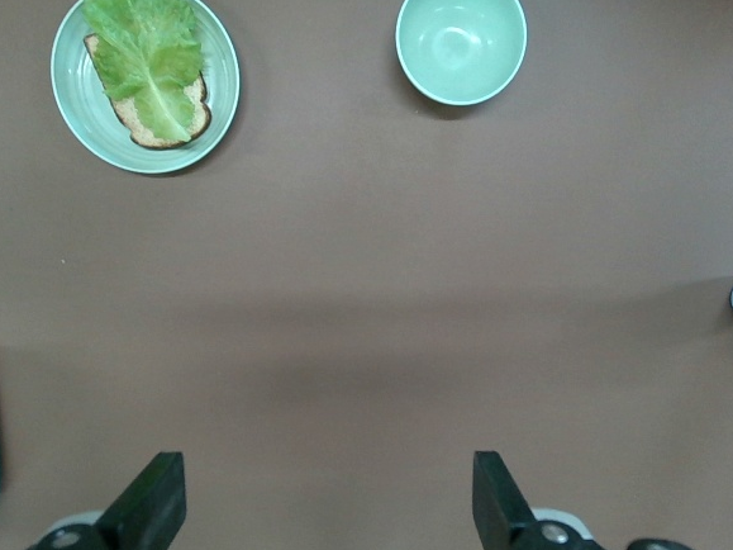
Please give distance of the surface at <138, 156> from the surface at <355, 472>. Give it in centimetres. Answer: ~46.1 centimeters
Please give distance of the surface at <58, 122> from the surface at <225, 458>. Give it in centimetres. Answer: ~44.4 centimeters
Please give distance of the surface at <362, 175> from the surface at <394, 211>. Give it in centimetres. Answer: ~5.5 centimeters
distance from camera to the surface at <362, 175>, in centimetres? Answer: ~56.9 centimeters
